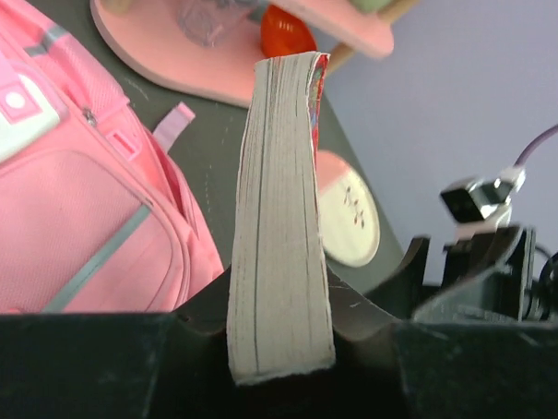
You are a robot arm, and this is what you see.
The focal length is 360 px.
Would the point at x=527, y=316 be farther from the viewpoint than the point at x=385, y=185? -> No.
Would the point at x=342, y=97 be farther from the viewpoint than the point at x=132, y=196? -> Yes.
Would the point at x=94, y=185 be farther from the viewpoint than the point at x=246, y=209? -> Yes.
Can you tell how far the point at x=373, y=203 is from the camera? Use cm. -> 70.0 centimeters.
Calculate the distance from the point at x=527, y=316 to the point at x=373, y=203. Use cm. -> 41.5 centimeters.
